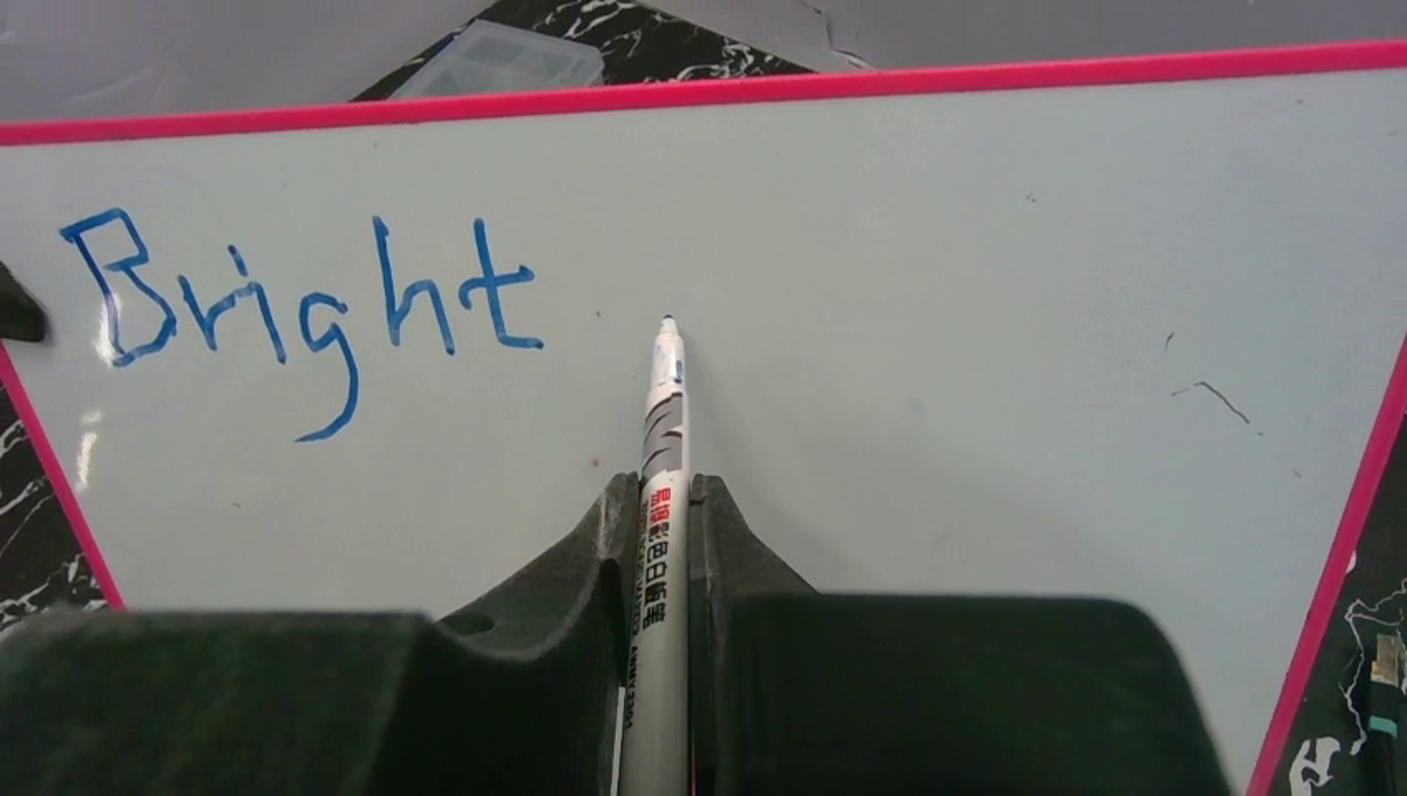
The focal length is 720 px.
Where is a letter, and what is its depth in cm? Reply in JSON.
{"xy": [125, 266], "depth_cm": 21.6}
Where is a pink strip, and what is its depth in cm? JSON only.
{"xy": [50, 465], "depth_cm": 24.5}
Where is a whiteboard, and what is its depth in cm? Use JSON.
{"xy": [1032, 299], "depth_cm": 18.7}
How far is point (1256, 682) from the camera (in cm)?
21.8
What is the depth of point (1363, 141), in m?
0.17
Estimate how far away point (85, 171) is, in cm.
20.6
